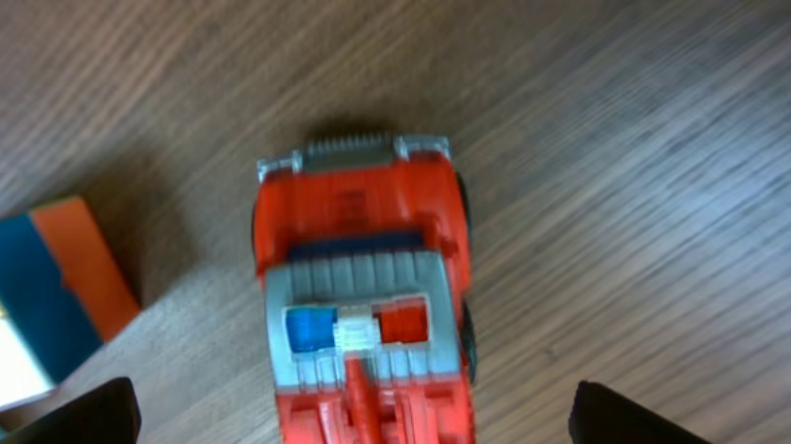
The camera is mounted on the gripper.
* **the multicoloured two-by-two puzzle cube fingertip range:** 98 mm.
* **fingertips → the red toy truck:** 39 mm.
